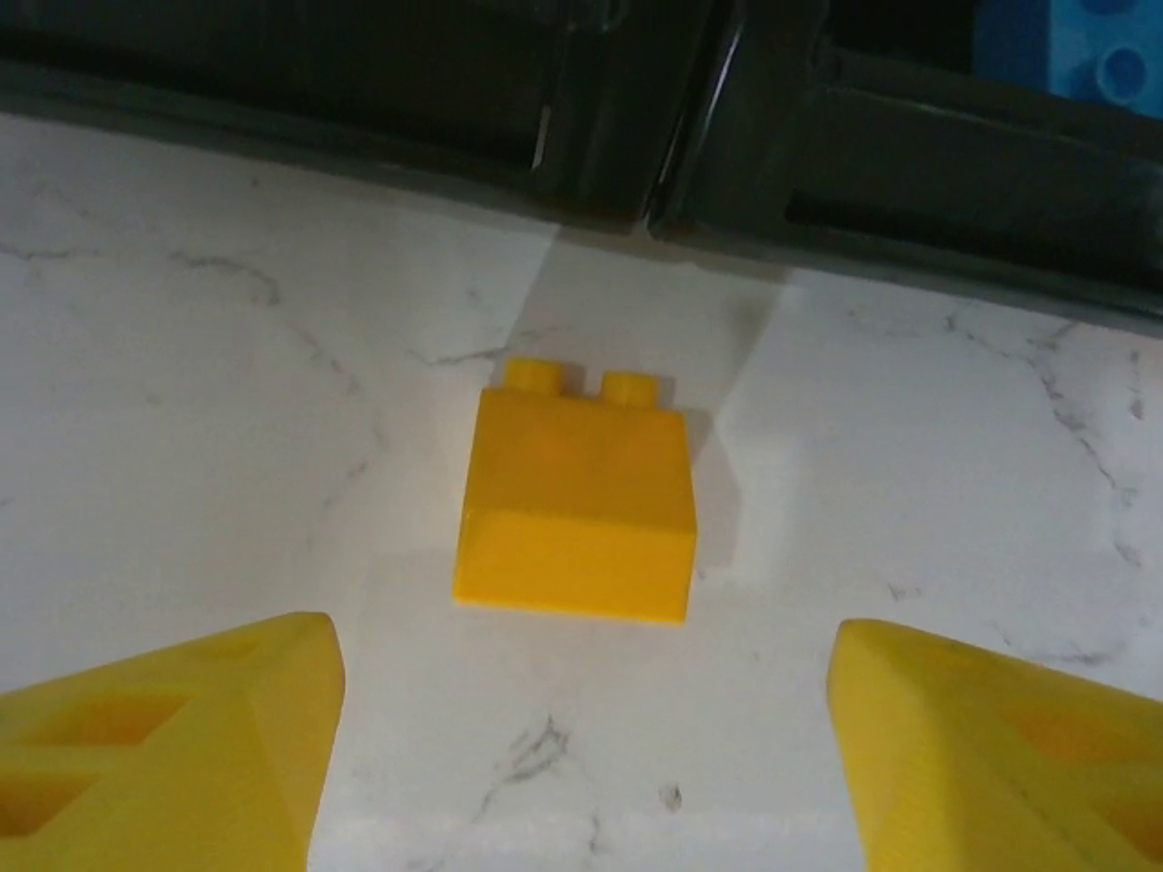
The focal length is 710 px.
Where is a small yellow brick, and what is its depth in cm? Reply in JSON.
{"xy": [576, 500], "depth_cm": 9.5}
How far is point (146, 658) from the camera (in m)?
0.078
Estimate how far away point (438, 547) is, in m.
0.123
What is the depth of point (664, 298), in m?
0.125
